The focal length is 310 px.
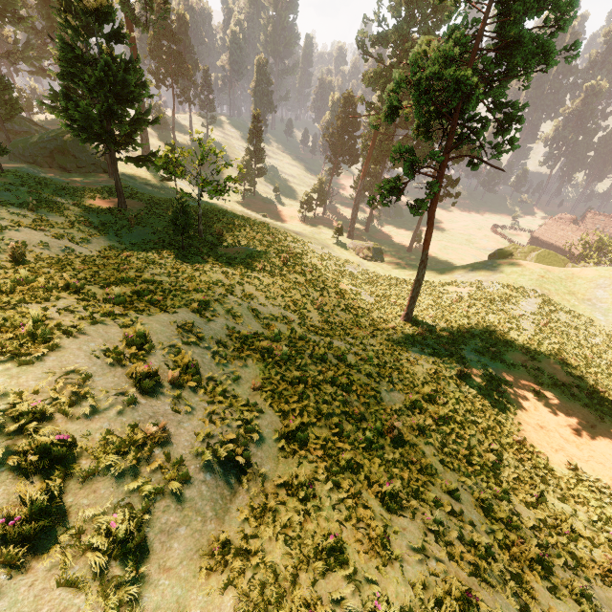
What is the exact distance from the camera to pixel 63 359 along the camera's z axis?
20.6ft

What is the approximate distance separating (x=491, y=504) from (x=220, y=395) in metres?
8.36

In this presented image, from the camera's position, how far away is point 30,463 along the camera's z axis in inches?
175

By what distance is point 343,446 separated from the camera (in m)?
8.45

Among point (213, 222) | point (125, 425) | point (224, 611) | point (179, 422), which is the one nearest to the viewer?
point (224, 611)

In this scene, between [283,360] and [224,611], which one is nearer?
[224,611]

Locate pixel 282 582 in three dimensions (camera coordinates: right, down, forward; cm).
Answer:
(-37, 435, 481)

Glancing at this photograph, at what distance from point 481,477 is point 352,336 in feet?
30.1

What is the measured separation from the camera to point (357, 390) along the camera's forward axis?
438 inches

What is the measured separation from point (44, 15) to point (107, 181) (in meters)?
45.7

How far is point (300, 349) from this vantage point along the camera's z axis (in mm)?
12344

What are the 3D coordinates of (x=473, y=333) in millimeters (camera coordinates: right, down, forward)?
(12040, 1955, 21953)

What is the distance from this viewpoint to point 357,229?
6775 cm

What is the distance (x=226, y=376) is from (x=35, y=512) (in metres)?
5.19

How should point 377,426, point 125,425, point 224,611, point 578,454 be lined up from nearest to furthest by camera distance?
point 224,611 → point 125,425 → point 377,426 → point 578,454

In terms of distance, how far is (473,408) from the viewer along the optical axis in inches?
535

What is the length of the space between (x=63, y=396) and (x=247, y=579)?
4.37 metres

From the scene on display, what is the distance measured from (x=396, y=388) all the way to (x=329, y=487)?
21.4 feet

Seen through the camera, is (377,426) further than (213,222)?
No

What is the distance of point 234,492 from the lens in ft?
19.9

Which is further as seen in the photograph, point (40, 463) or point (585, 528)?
point (585, 528)

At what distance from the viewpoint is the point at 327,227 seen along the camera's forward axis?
63500 mm

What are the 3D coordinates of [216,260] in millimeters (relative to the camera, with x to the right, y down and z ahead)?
(-6159, -3129, 21078)
